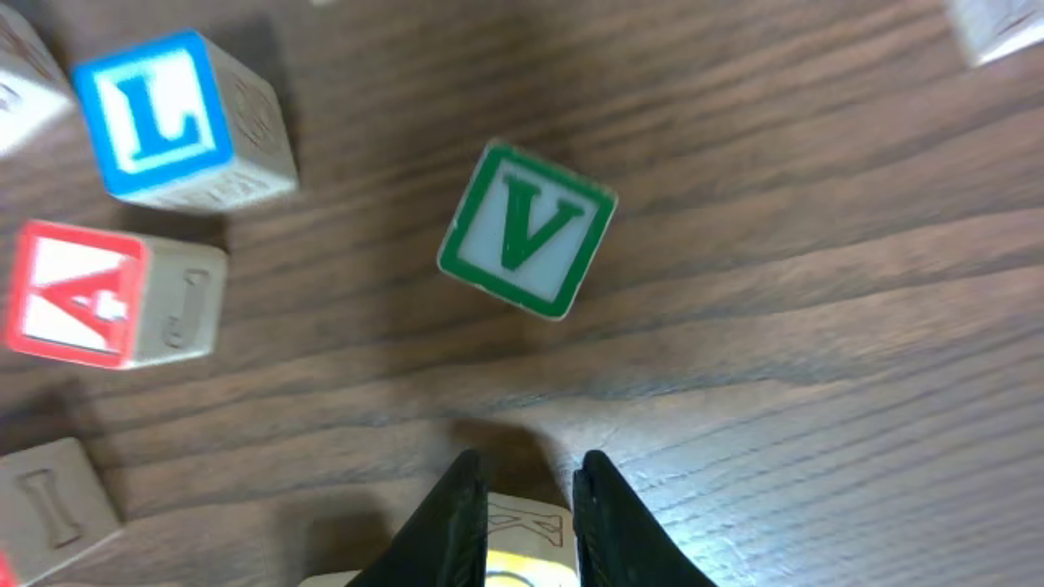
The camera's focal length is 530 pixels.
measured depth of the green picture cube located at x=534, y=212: 11.1 cm
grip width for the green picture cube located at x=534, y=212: 3.0 cm
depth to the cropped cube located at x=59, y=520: 13.1 cm
